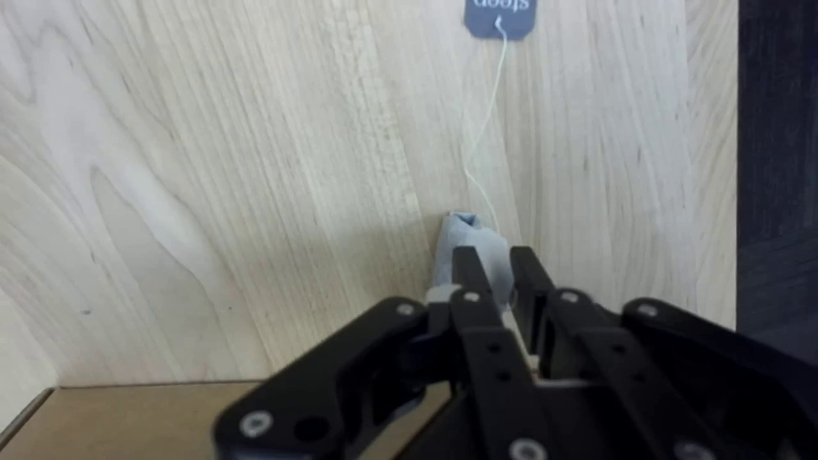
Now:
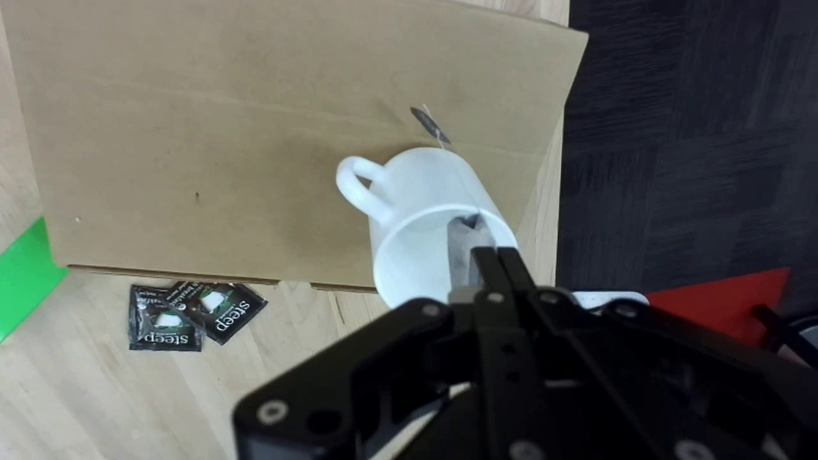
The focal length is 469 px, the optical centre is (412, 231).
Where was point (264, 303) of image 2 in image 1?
out of view
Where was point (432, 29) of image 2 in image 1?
out of view
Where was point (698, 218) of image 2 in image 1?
[770, 326]
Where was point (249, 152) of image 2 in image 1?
out of view
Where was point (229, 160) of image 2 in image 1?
out of view
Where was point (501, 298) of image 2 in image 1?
on the gripper
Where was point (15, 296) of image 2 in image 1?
out of view
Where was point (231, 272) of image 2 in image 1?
out of view
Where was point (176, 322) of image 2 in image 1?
out of view
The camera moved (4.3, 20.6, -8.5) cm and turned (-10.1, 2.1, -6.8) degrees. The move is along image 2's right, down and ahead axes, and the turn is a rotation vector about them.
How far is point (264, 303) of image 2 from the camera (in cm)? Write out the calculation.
In image 1: out of view, so can't triangulate
Depth by eye ~ 45.6 cm
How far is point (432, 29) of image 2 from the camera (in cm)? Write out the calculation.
In image 1: out of view, so can't triangulate
Depth by eye ~ 27.1 cm
